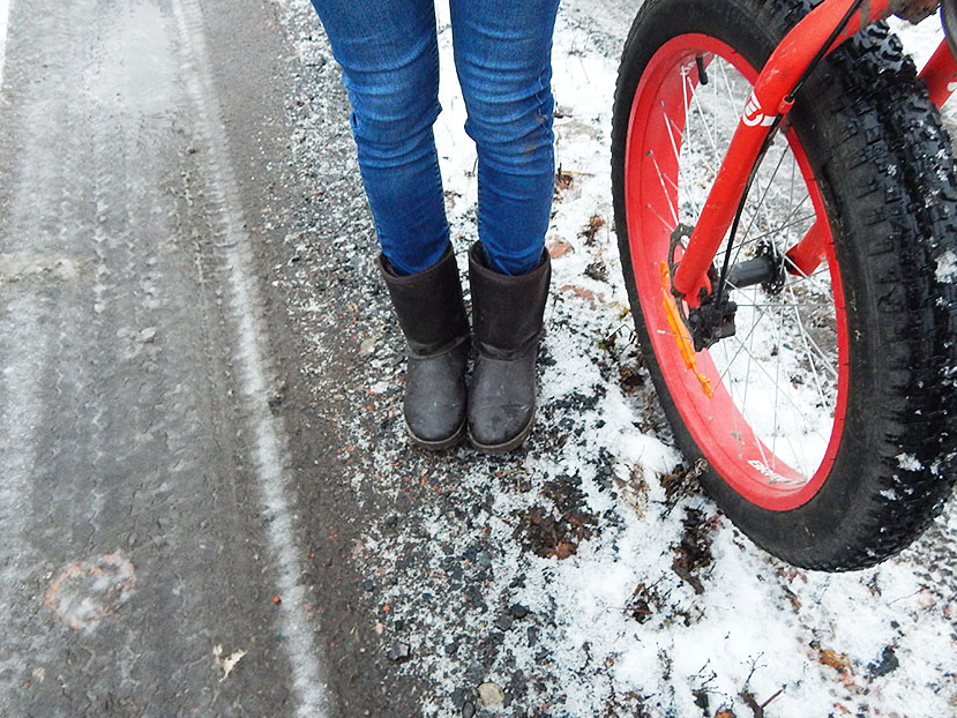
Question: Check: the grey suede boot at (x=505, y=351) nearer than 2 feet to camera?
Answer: Nope.

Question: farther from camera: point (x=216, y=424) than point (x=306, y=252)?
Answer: Nope.

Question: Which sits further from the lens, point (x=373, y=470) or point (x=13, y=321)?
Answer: Looks like point (x=13, y=321).

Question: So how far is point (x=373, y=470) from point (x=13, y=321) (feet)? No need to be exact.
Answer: About 2 feet apart.

